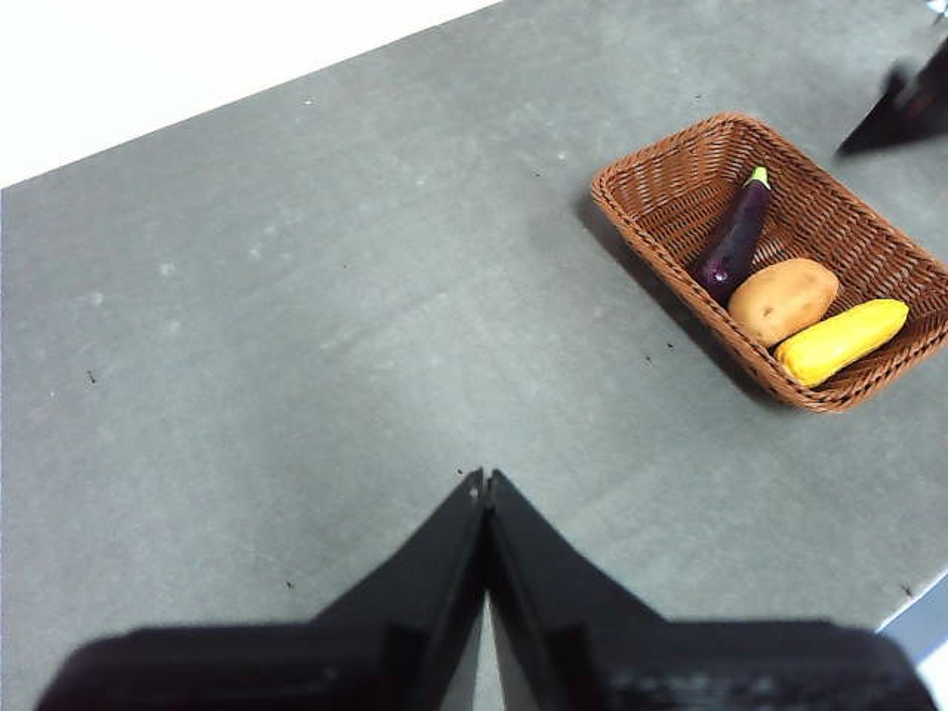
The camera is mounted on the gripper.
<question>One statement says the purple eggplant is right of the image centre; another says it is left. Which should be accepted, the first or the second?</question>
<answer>the first</answer>
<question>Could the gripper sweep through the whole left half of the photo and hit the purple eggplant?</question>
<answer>no</answer>
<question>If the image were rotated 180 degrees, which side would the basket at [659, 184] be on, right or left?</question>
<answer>left</answer>
